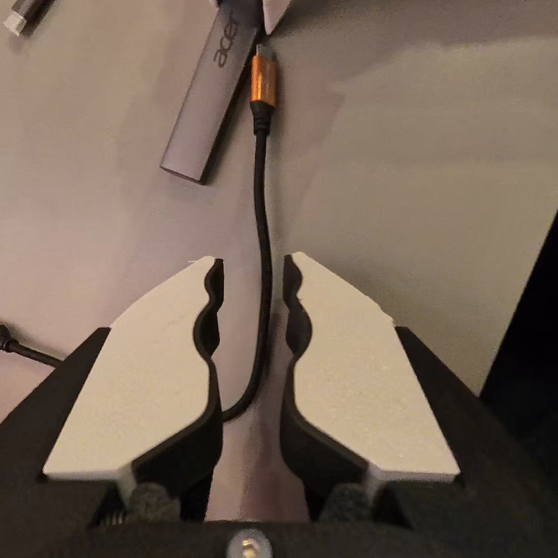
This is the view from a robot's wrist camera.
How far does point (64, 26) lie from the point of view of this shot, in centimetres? 18.9
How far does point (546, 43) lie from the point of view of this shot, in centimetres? 15.4
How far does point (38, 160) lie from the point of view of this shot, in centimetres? 18.7
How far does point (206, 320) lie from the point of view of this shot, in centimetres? 9.7
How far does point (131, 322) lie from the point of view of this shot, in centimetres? 9.2
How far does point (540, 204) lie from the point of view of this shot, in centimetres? 15.1
